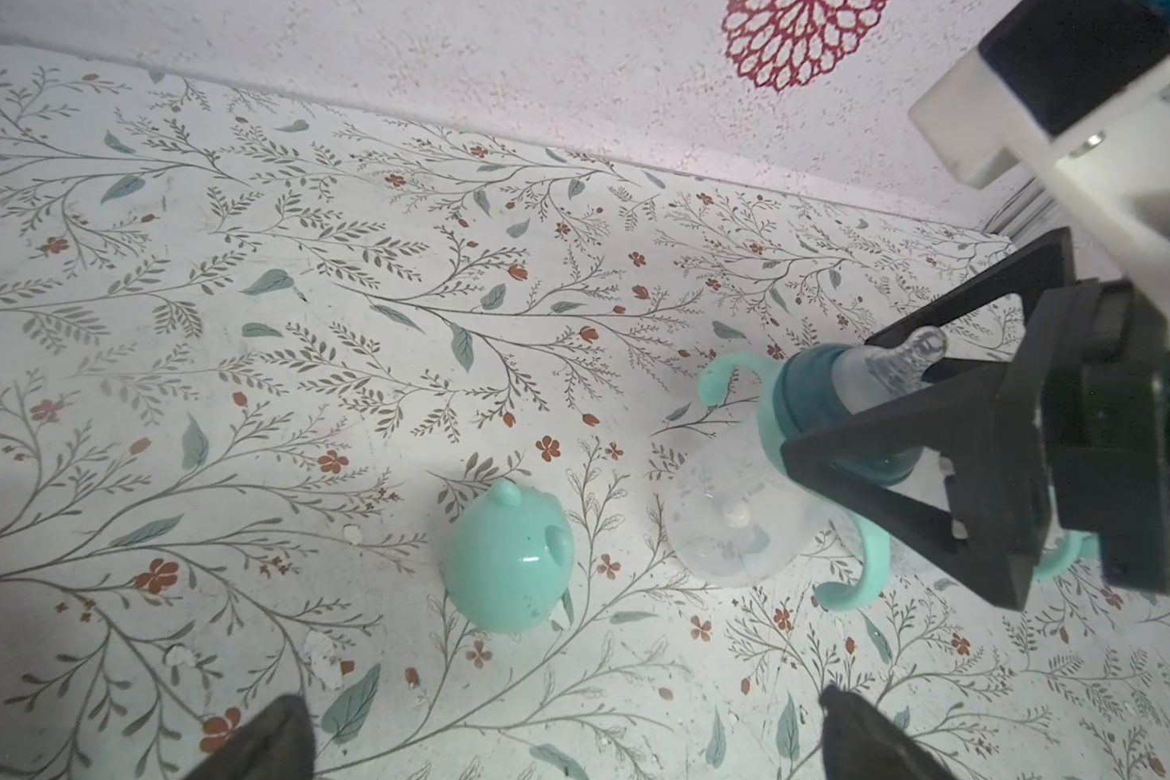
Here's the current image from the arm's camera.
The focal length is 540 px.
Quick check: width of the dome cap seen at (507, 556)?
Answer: About 6.2 centimetres, judging by the image.
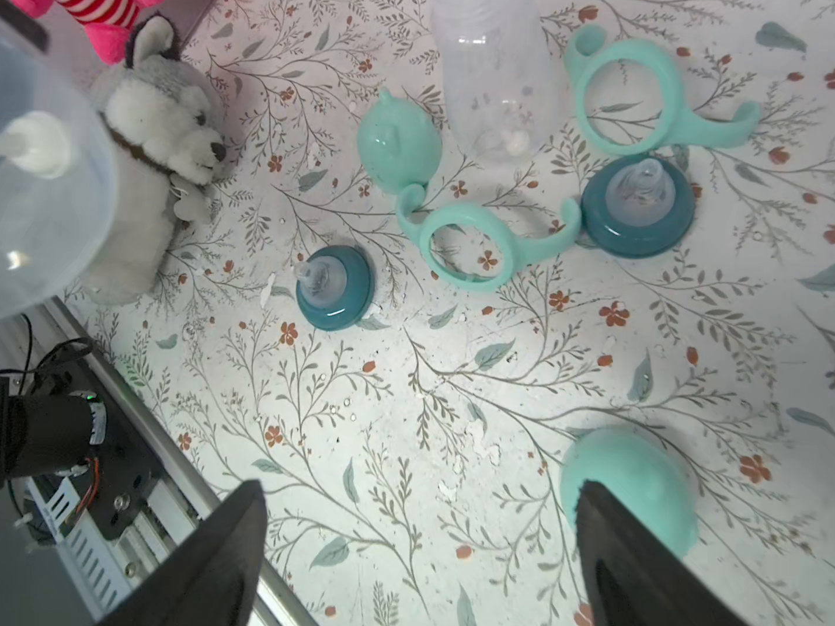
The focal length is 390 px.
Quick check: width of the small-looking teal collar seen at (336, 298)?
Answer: About 6.2 centimetres, judging by the image.
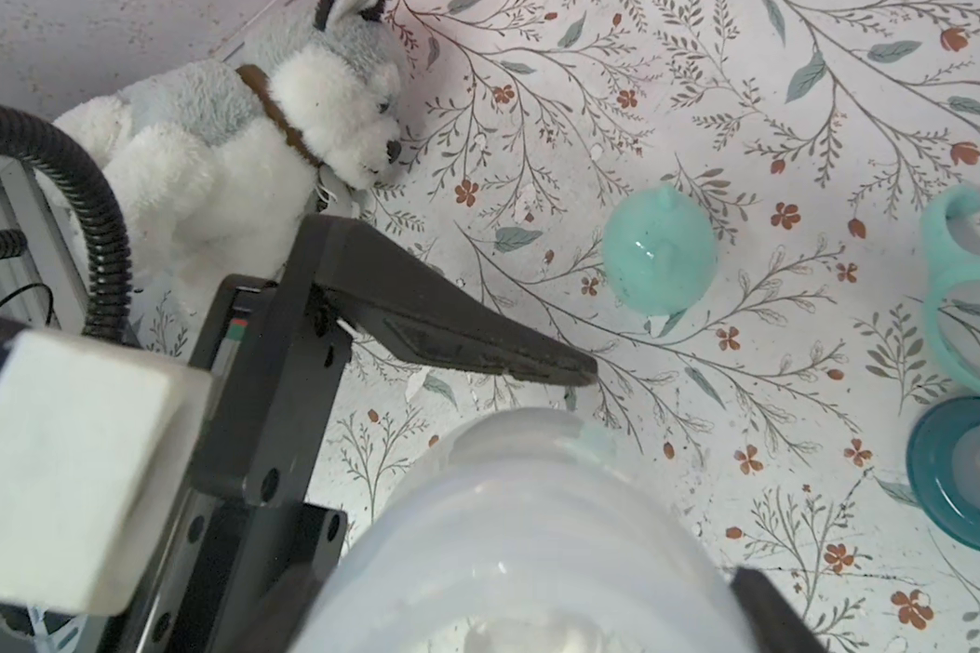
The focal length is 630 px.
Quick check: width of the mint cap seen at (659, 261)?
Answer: About 6.5 centimetres, judging by the image.
